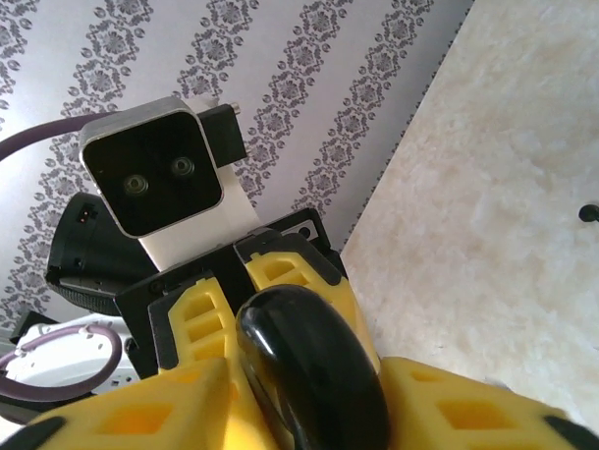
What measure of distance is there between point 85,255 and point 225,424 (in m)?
0.174

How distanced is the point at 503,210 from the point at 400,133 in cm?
35.4

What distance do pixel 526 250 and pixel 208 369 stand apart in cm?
39.5

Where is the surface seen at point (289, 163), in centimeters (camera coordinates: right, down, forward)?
(-1.9, -11.2, 71.1)

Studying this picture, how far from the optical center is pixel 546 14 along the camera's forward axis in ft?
1.563

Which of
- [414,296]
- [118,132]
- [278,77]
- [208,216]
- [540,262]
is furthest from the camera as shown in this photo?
[278,77]

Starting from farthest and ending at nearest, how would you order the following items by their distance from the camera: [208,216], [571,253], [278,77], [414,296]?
[278,77] > [414,296] > [571,253] > [208,216]

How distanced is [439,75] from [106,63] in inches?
20.79

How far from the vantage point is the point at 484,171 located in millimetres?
476

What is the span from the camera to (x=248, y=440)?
92 mm

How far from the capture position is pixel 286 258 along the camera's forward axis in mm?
138

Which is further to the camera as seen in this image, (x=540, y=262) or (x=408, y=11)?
(x=408, y=11)

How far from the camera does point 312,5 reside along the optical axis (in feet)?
2.067

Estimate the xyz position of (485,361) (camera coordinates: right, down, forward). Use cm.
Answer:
(18.8, 13.7, 38.4)

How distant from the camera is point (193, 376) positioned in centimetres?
7.9

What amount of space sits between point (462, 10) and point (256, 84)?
39.8 cm

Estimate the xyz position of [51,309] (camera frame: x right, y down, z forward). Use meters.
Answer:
(-0.444, 0.151, 0.687)

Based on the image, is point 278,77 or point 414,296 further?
point 278,77

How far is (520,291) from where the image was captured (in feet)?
1.238

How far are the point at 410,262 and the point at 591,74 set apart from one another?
0.959 ft

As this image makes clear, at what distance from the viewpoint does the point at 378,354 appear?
0.528 metres

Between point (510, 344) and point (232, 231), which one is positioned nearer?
point (232, 231)

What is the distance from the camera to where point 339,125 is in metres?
0.710
